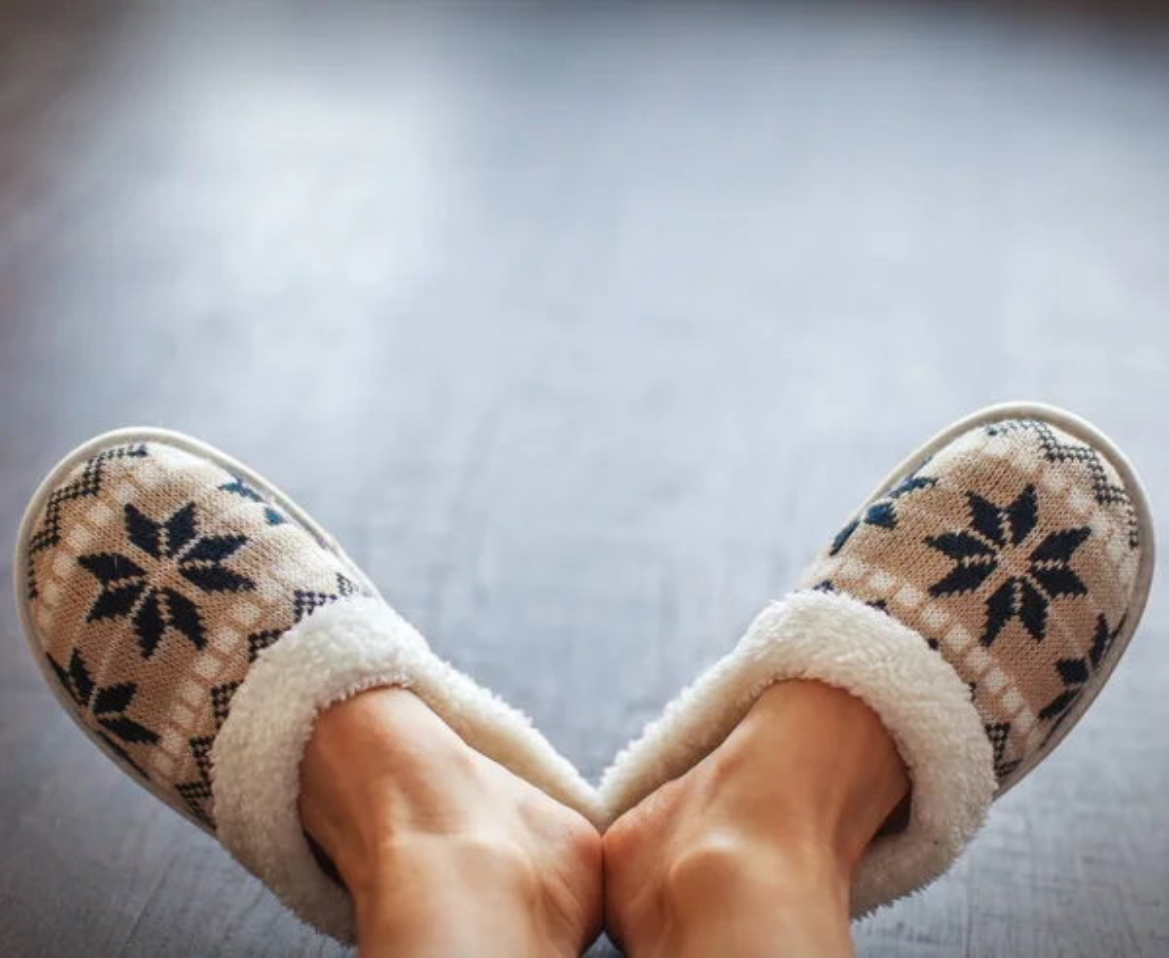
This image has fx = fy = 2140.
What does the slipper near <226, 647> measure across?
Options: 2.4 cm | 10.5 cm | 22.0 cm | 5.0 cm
10.5 cm
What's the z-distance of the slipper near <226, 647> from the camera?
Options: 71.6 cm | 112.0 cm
71.6 cm
